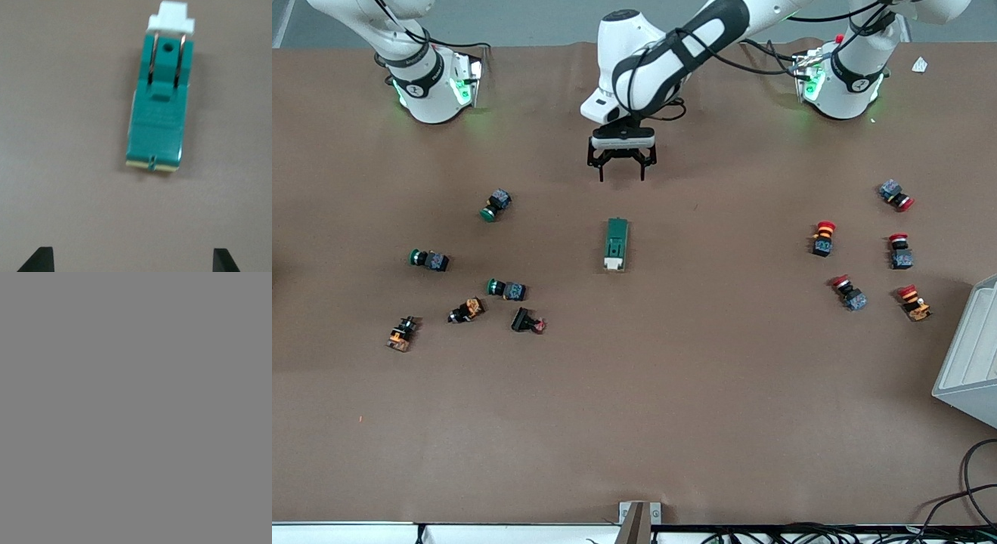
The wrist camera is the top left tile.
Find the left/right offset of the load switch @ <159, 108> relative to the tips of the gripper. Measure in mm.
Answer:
That's 17 millimeters right.
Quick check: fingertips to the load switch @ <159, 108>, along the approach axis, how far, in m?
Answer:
Estimated 0.066 meters.
